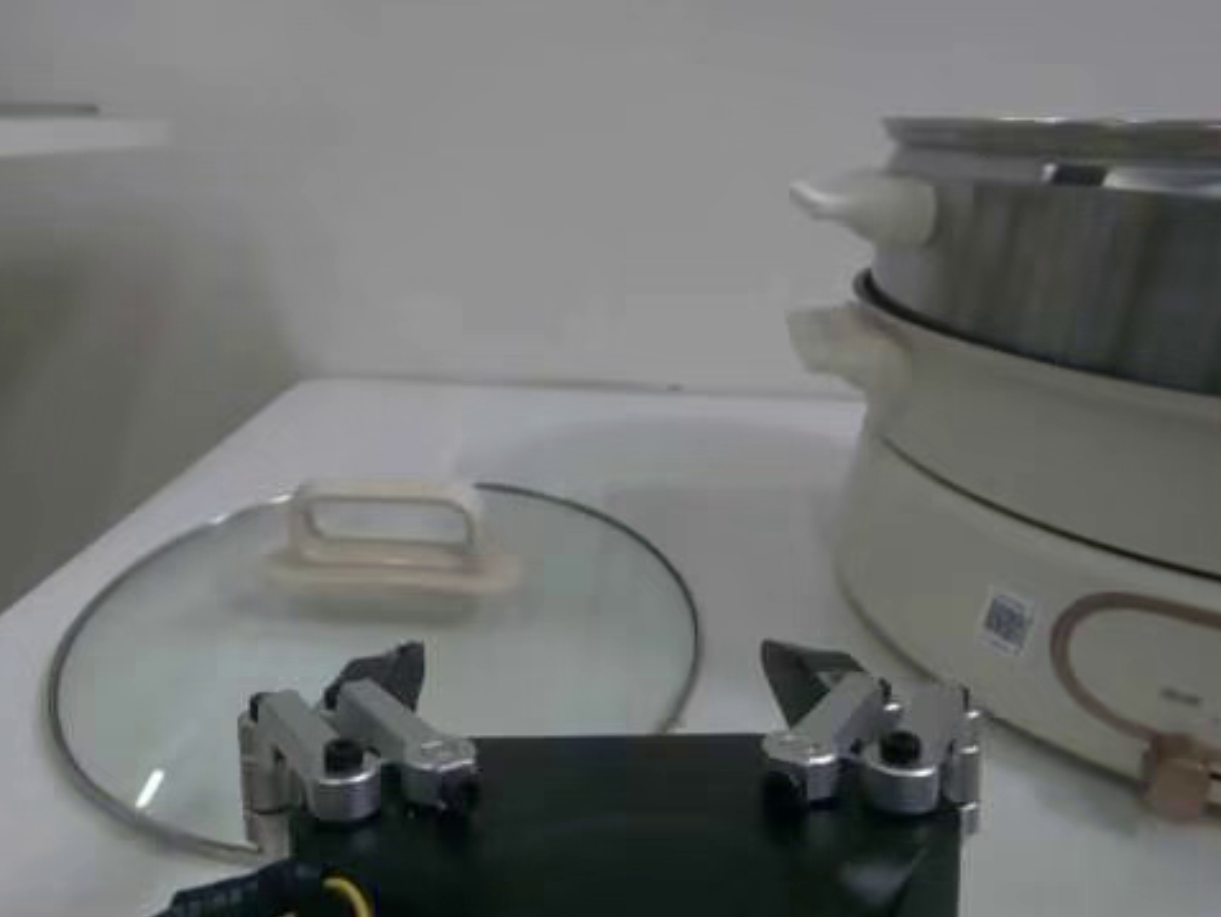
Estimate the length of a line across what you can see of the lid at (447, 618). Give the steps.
Real size ≈ 28.6 cm
Opposite edges: (53, 741), (661, 552)
Size in pixels = √((661 − 53)² + (741 − 552)²) = 637 px
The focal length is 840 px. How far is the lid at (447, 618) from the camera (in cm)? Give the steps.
Distance = focal length × real size ÷ size in pixels = 840 × 28.6 ÷ 637 = 37.7 cm
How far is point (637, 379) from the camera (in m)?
0.71
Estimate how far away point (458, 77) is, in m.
0.63
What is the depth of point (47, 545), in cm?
84.1
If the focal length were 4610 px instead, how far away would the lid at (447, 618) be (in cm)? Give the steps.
Distance = focal length × real size ÷ size in pixels = 4610 × 28.6 ÷ 637 = 207.0 cm
